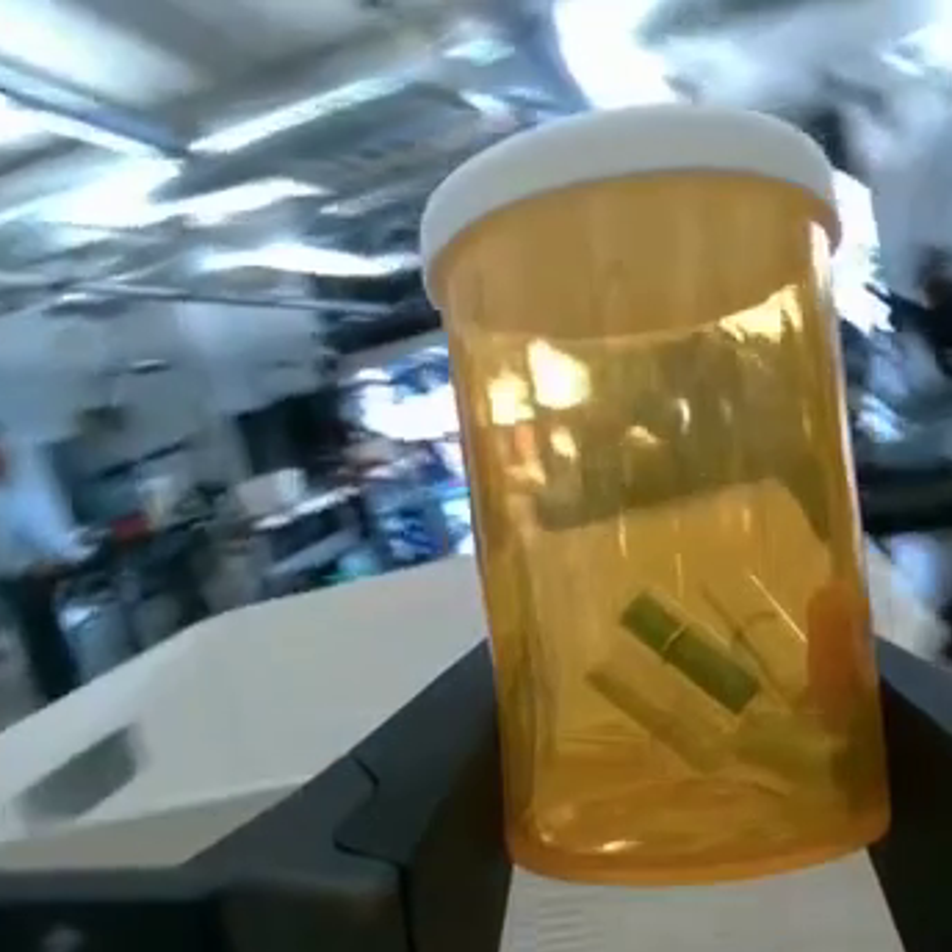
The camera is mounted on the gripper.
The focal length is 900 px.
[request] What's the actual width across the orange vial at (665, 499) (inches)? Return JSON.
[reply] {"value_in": 1.4}
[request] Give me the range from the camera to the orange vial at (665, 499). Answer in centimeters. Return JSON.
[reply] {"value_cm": 7.9}
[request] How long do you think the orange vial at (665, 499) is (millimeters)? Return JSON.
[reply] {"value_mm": 68}
